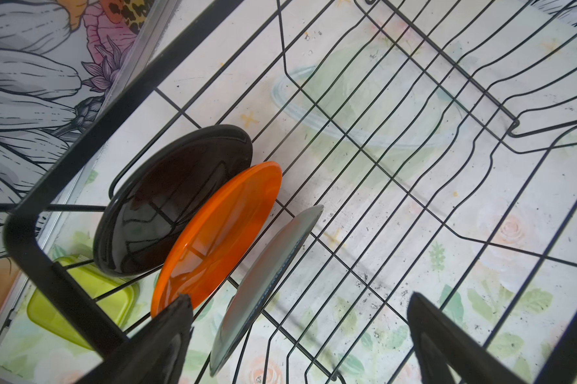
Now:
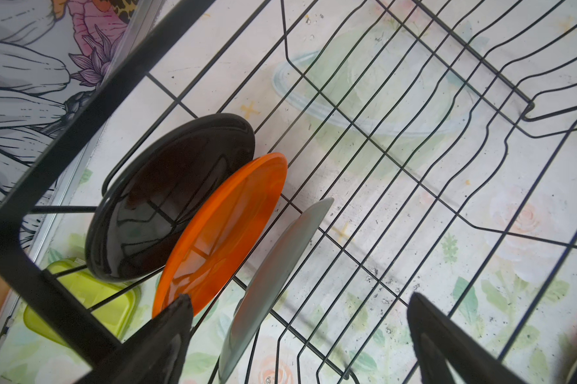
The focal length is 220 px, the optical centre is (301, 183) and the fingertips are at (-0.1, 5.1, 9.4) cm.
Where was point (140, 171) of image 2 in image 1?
[146, 175]
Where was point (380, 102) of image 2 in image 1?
[373, 115]
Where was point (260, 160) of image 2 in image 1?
[256, 167]
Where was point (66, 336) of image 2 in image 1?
[76, 325]
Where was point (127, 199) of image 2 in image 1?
[133, 200]
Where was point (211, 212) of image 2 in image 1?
[207, 214]
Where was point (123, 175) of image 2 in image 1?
[130, 179]
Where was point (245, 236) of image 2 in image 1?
[240, 239]
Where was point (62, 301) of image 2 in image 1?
[72, 292]
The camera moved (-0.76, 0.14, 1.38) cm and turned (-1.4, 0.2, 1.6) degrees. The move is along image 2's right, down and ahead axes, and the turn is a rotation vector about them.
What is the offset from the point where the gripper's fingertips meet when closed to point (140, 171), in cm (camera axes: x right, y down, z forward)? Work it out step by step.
In image 1: (146, 175)
Lens distortion: small
With the camera's turn undone = (146, 175) rotated by (1.4, -0.2, -1.6) degrees = (144, 174)
Shift in x = 144 − 140 = 4 px, too small to triangulate
Estimated depth ≈ 12.6 cm
Right of the camera = (x − centre x) × depth / focal length = (140 − 301) × 12.6 / 220 = -9.2 cm
Down from the camera = (y − centre y) × depth / focal length = (171 − 183) × 12.6 / 220 = -0.7 cm
From the fingertips = (right, down, depth) − fingertips = (-9.2, -0.7, 12.6) − (-0.1, 5.1, 9.4) = (-9.1, -5.8, 3.2) cm
Is that point where the fingertips would close? no
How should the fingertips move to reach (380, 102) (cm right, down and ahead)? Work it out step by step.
In image 1: (373, 115)
Lens distortion: small
With the camera's turn undone = (373, 115) rotated by (1.4, -0.2, -1.6) degrees = (371, 107)
Shift in x = 371 − 380 = -9 px, too small to triangulate
Estimated depth ≈ 28.0 cm
Right of the camera ≈ 10.1 cm
Down from the camera ≈ -9.6 cm
From the fingertips = (right, down, depth) − fingertips = (10.1, -9.6, 28.0) − (-0.1, 5.1, 9.4) = (10.2, -14.7, 18.6) cm
Is that point where the fingertips would close? no
